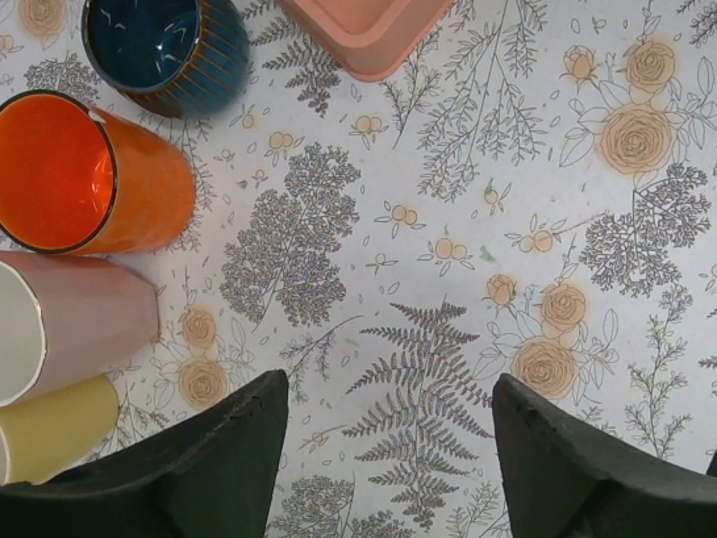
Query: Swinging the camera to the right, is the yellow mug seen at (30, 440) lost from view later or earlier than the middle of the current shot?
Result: Earlier
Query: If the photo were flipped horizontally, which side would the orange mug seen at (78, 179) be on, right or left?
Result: Right
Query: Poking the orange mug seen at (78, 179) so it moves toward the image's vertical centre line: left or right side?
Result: Left
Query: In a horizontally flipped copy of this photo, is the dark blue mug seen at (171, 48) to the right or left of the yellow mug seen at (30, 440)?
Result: Left
